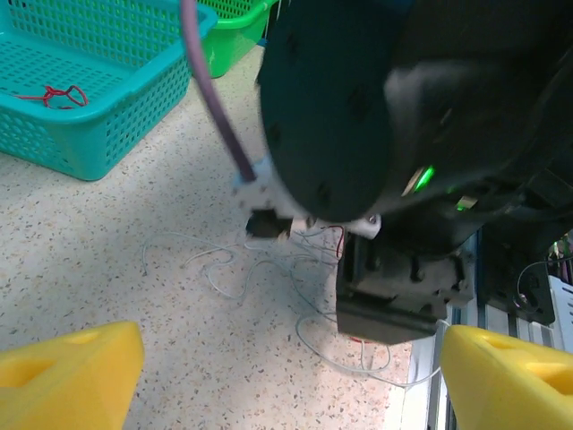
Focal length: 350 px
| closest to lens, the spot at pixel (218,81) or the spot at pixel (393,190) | the spot at pixel (393,190) |
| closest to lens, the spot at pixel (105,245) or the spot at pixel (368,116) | the spot at pixel (368,116) |
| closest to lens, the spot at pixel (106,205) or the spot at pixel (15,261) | the spot at pixel (15,261) |
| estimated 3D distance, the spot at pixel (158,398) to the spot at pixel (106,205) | 7 inches |
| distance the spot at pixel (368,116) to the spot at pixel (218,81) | 19 inches |
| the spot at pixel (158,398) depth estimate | 9 inches |
